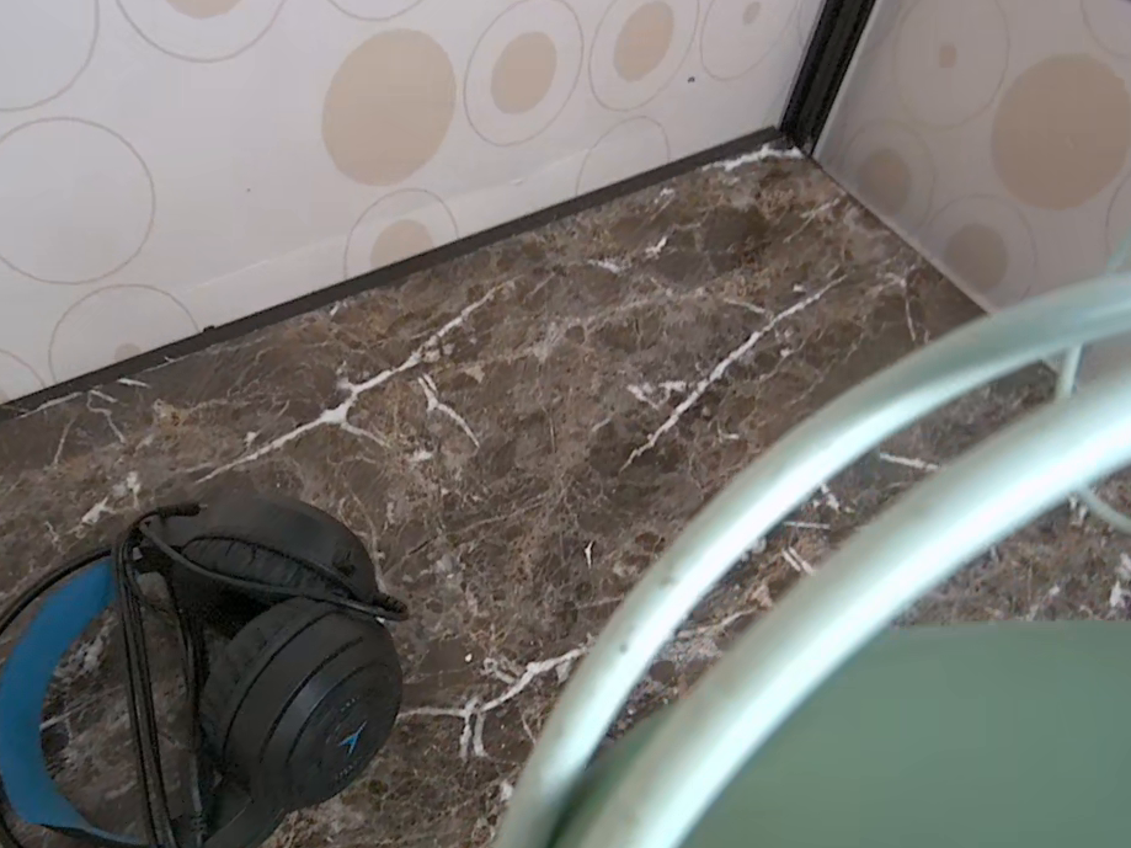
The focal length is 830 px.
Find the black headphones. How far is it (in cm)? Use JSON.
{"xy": [263, 570], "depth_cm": 39.1}
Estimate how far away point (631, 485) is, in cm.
54.9
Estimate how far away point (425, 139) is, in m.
0.615
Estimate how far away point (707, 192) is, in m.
0.715
